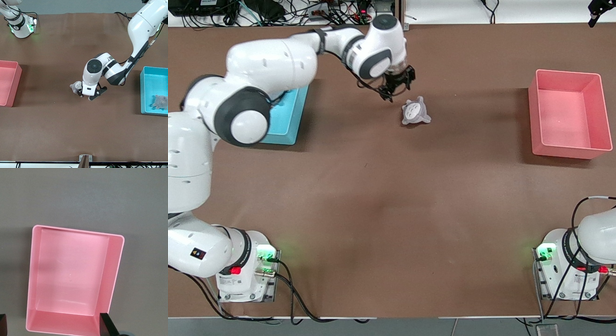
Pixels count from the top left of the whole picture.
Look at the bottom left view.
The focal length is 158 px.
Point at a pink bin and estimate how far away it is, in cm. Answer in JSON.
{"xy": [113, 278], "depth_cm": 44.0}
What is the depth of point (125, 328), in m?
0.590
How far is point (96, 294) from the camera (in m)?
0.552
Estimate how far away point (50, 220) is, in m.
0.489
